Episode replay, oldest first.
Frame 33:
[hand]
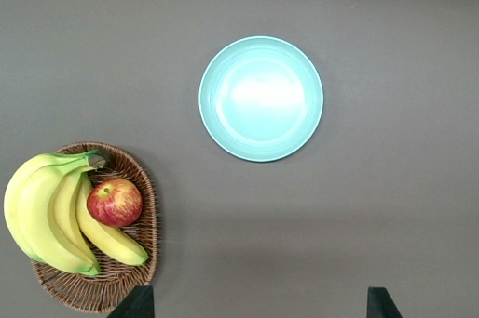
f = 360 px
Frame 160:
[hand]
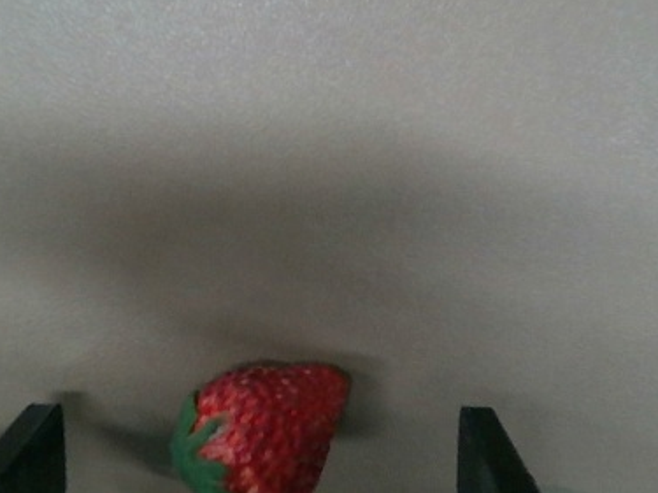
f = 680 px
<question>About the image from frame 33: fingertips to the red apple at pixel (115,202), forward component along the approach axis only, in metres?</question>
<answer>Approx. 0.366 m.</answer>
